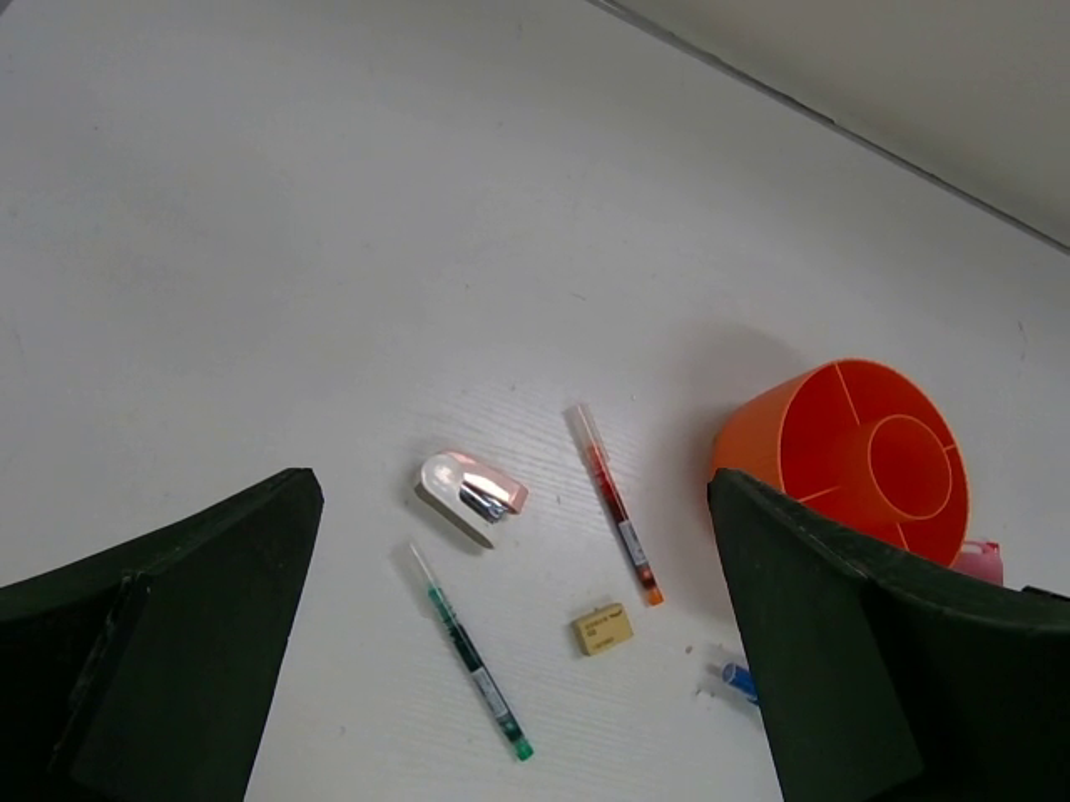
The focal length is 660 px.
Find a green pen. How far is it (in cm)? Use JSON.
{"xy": [485, 684], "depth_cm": 37.4}
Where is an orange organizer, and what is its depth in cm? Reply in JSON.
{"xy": [848, 438], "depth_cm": 39.1}
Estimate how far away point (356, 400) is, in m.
0.399
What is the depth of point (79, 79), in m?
0.396
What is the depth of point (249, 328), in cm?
38.9
